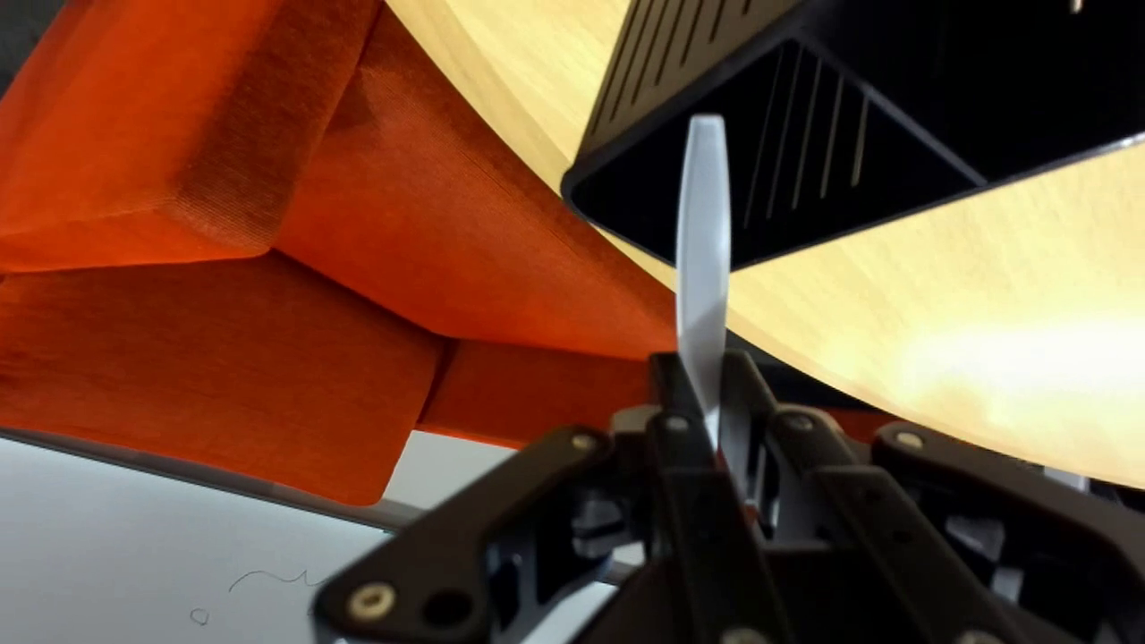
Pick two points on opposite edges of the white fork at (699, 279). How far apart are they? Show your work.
Physical size ≈ 1.2 cm
Edge pixels: (676, 278), (729, 281)
Apparent size = √((729 - 676)² + (281 - 278)²) = 53 px
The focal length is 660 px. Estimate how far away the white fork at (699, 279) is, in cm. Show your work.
Distance from the camera = focal length × physical size / apparent size = 660 × 1.2 / 53 = 14.9 cm
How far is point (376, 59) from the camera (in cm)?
53.1
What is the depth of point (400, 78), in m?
0.544
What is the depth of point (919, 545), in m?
0.087
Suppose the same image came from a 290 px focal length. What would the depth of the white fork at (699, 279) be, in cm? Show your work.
Distance from the camera = focal length × physical size / apparent size = 290 × 1.2 / 53 = 6.6 cm
